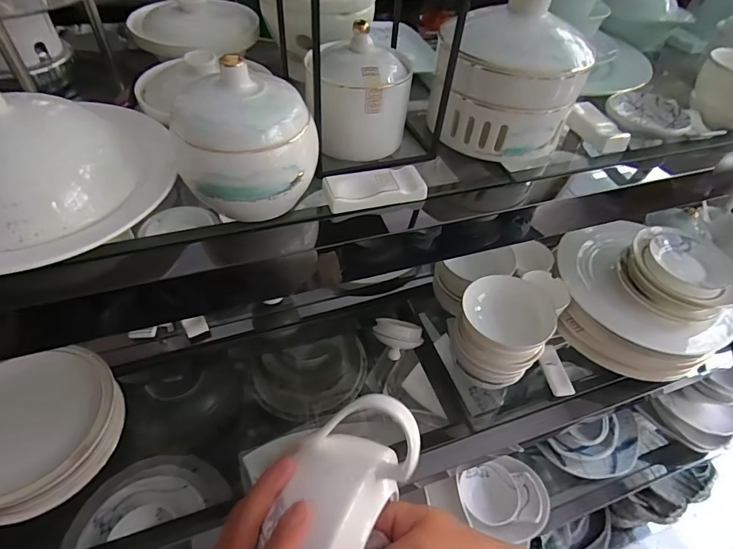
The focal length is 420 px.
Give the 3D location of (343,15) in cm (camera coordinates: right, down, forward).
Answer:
(-2.4, -26.9, 44.0)

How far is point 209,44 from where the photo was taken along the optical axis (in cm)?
47.6

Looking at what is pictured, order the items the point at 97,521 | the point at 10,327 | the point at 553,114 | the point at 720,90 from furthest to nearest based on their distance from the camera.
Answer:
the point at 10,327
the point at 97,521
the point at 720,90
the point at 553,114

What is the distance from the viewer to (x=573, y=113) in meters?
0.451

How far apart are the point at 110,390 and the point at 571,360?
34.15 inches

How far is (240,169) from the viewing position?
0.937 feet

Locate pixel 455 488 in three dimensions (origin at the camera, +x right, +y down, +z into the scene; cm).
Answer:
(14.7, 35.5, 70.1)

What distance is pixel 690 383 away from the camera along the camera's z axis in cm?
93.0

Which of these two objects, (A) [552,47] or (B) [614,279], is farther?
(B) [614,279]

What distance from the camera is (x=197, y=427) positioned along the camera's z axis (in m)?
0.984

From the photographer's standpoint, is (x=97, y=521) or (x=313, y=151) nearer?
(x=313, y=151)

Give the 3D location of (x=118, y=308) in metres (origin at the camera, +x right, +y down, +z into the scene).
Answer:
(-0.963, 0.131, 1.646)

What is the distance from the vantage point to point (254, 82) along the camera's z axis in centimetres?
28.8

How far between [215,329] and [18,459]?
314 millimetres

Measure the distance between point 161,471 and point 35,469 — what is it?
366 mm

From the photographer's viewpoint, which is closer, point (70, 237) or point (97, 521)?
point (70, 237)

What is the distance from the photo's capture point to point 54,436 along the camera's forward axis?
499 mm

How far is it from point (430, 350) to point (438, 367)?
3.0 centimetres

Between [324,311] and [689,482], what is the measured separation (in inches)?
46.74

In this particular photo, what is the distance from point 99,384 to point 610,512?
1.428 metres

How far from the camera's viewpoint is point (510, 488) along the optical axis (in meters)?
0.839

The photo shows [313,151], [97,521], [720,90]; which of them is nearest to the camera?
[313,151]

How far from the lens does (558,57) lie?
1.114ft
